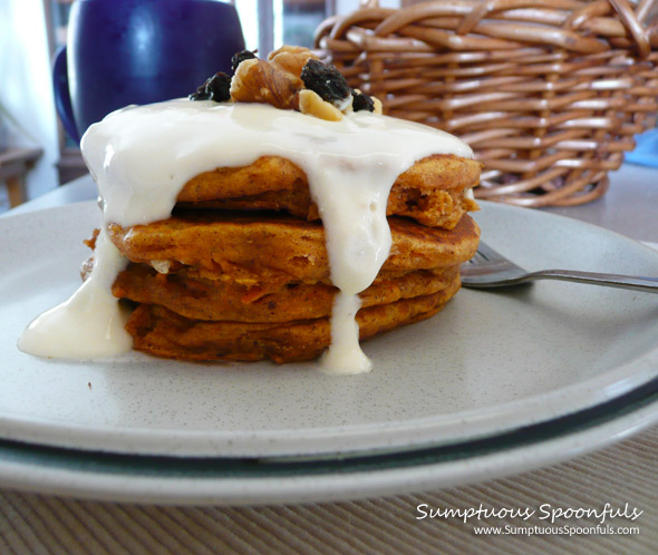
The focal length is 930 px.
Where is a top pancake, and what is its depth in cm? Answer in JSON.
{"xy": [293, 195], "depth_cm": 24.3}
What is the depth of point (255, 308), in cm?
24.7
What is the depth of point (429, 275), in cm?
27.2
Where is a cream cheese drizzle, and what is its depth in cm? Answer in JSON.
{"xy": [240, 139], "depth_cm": 23.5}
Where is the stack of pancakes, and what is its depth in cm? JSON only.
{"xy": [281, 262], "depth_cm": 24.0}
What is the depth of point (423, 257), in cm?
25.4
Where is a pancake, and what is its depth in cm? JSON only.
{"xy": [281, 247], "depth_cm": 23.9}
